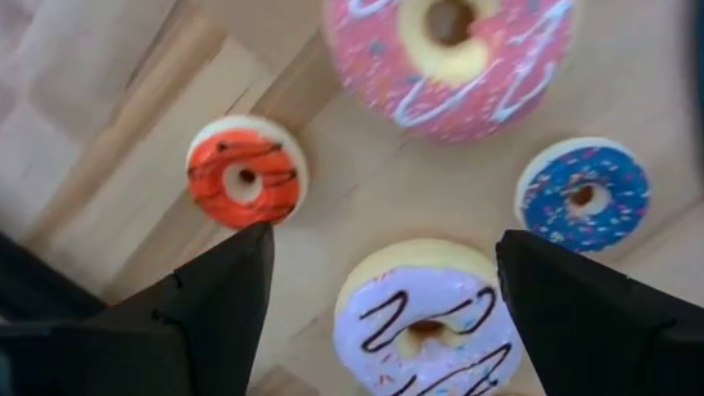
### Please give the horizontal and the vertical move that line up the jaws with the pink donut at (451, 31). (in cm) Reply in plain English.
Go 2.6 centimetres to the right and 5.1 centimetres up.

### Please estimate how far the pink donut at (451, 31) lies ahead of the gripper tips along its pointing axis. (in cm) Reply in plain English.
Roughly 6.4 centimetres ahead of the tips.

